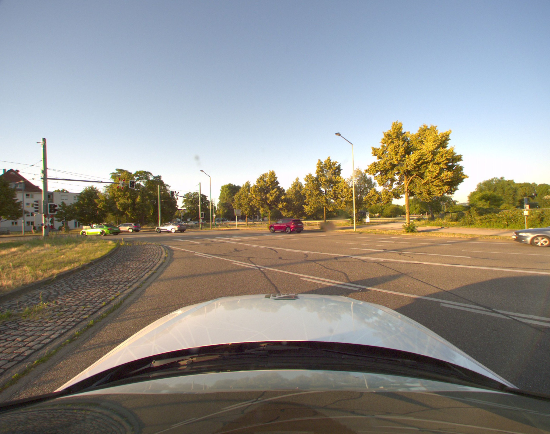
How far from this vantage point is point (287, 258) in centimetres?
801

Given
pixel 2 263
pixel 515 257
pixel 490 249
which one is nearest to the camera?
pixel 2 263

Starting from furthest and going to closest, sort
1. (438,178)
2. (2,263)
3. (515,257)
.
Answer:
(438,178)
(515,257)
(2,263)

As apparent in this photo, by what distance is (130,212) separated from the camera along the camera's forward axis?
3950cm

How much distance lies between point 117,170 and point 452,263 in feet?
188

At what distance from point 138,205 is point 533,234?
49.4 m

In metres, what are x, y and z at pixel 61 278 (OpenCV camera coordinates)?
(-5.48, 1.55, 5.19)

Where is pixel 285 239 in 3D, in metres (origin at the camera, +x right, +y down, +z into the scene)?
(0.52, 1.76, 15.27)

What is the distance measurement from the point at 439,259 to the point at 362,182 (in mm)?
25588

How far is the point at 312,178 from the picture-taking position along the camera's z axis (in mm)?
27355

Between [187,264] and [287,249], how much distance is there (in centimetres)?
481

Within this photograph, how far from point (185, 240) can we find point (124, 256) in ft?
26.0

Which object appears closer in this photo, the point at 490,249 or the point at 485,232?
the point at 490,249

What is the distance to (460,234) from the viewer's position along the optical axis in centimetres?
1613

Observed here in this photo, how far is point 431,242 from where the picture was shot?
496 inches

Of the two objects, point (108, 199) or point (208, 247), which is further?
point (108, 199)

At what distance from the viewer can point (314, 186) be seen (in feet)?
83.4

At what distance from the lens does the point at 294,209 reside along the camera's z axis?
38.9 meters

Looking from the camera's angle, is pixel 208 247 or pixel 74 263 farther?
pixel 208 247

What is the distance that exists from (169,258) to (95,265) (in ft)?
7.23

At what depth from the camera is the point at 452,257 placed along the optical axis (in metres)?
7.75

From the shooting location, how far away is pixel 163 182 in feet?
158

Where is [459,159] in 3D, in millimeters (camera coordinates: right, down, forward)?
(15734, -4864, 17914)
